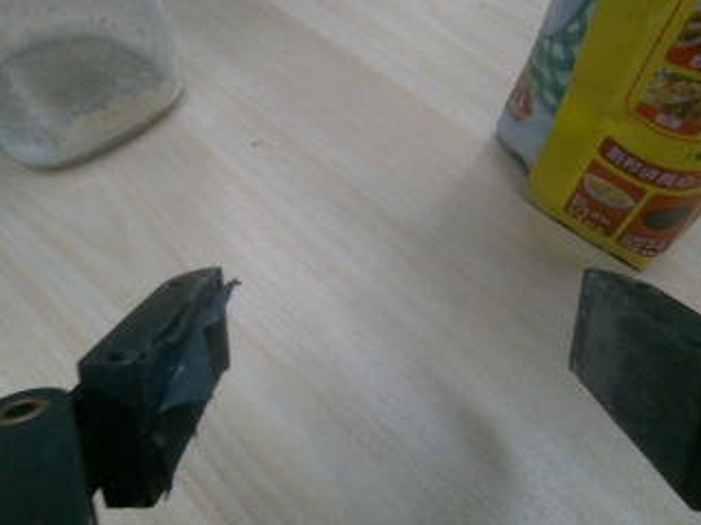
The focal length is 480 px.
### From the seasoning bag at <658, 119>, how far is the spot at pixel <398, 161>? Tell me briefly.
Just about 8.6 cm.

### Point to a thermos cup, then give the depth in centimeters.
This image doesn't seem to have a thermos cup in it.

### Depth check: which is nearer the camera, the spot at pixel <363, 352> or the spot at pixel <444, 102>? Answer in a sentence.
The closer one is the spot at pixel <363, 352>.

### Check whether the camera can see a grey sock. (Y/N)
N

